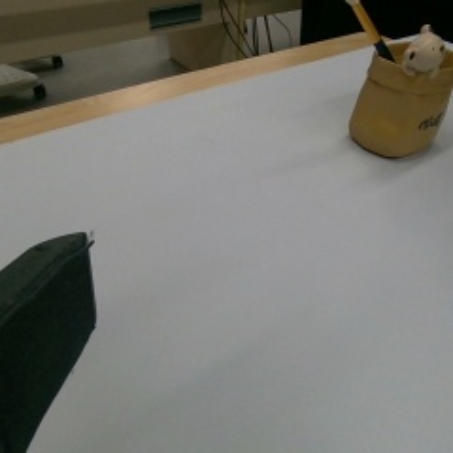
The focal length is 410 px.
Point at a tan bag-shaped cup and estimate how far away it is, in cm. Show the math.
Position in the image: (402, 100)
Edges: (365, 84), (444, 113)
Size in pixels = √((444 - 365)² + (113 - 84)²) = 84 px
True size ≈ 7.2 cm
Depth = focal length × true size / size in pixels = 410 × 7.2 / 84 = 35.1 cm
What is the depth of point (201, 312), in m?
0.235
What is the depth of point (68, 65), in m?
2.007
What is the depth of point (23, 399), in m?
0.064
